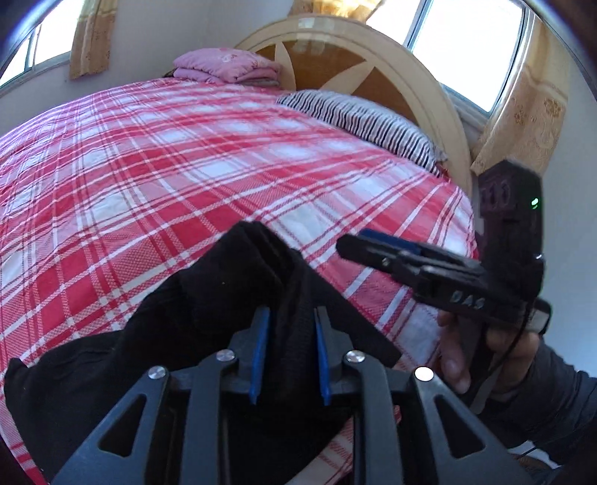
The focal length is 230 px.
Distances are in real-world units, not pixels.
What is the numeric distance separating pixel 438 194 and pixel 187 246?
1.498 feet

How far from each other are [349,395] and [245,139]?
44.3cm

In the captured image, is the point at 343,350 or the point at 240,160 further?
the point at 240,160

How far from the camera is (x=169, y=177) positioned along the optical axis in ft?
0.85

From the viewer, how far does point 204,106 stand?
51.9 cm

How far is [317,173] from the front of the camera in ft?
1.10

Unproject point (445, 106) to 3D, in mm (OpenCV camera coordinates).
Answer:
(599, -579, 598)

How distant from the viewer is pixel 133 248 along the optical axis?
0.577 feet

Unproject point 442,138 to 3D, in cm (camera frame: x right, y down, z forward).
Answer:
(60.4, -46.7, 68.4)

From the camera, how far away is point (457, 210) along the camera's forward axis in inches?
14.48

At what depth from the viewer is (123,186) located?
22.5 centimetres

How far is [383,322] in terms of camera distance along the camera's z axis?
0.610 ft

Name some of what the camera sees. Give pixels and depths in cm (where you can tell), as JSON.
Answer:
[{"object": "round headboard", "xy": [373, 56]}, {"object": "black pants", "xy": [187, 317], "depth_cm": 11.5}, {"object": "folded pink blanket", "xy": [224, 67], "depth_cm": 76.2}, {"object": "striped pillow", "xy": [366, 119], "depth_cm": 62.0}, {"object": "red plaid bed", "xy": [149, 168], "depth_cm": 26.3}]

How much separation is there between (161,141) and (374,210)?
37.4 cm

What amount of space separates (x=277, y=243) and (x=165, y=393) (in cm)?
10.4

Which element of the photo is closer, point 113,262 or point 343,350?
point 343,350

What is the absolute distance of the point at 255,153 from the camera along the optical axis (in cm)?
36.0
